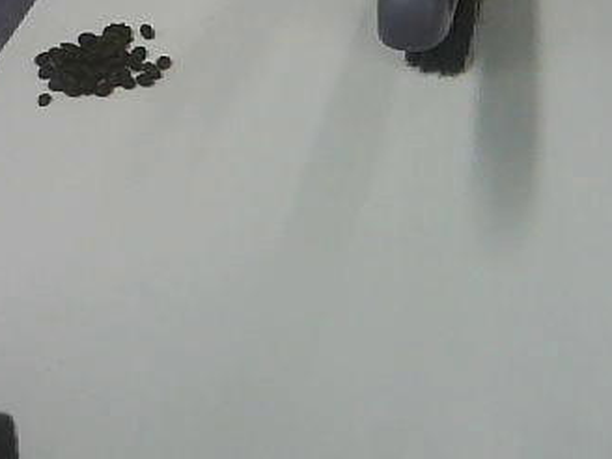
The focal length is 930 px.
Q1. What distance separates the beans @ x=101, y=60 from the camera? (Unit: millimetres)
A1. 532

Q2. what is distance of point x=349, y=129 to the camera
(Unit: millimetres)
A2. 481

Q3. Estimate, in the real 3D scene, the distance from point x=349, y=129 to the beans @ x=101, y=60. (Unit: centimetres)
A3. 15.0

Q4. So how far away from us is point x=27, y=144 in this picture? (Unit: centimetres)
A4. 49.6

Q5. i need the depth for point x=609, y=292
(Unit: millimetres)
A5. 400

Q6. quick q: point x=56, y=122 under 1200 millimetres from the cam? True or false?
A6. true

